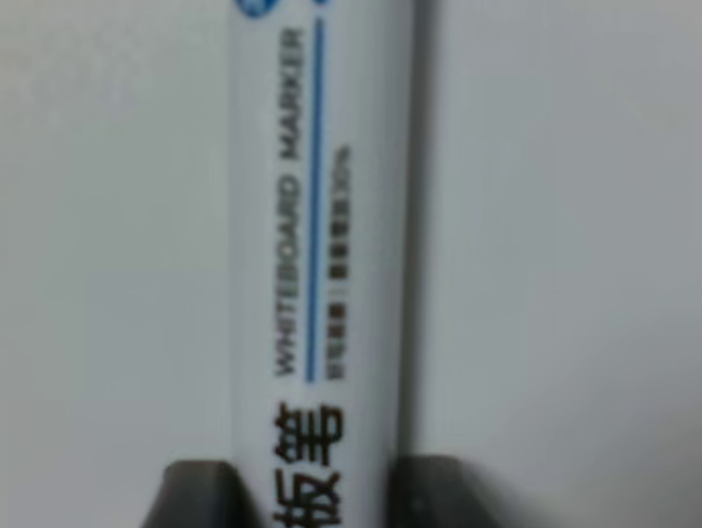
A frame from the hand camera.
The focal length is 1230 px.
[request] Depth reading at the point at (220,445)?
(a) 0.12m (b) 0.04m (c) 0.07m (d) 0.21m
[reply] a
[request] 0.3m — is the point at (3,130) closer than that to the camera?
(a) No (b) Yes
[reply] b
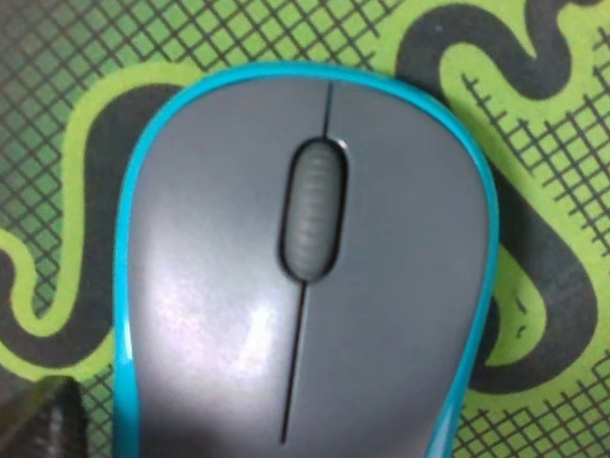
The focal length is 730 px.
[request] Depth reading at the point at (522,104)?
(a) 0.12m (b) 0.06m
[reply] a
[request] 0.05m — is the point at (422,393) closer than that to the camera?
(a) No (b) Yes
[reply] a
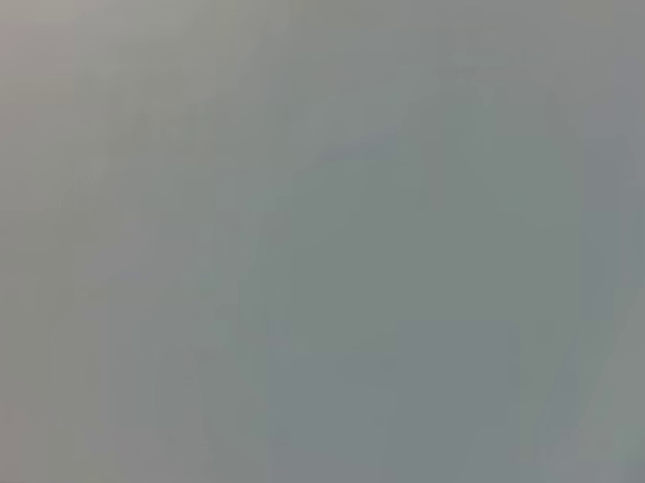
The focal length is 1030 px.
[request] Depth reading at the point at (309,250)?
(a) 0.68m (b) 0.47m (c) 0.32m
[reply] c
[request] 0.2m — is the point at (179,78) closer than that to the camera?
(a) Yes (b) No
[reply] b
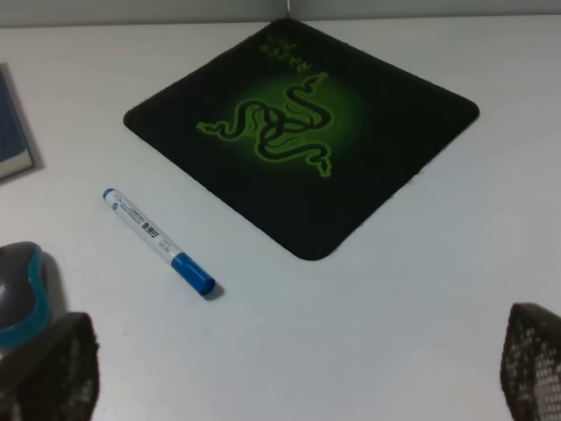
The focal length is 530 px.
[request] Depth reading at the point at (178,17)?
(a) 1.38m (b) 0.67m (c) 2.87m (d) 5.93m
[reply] b
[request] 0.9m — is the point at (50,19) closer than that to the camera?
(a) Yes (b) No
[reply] a
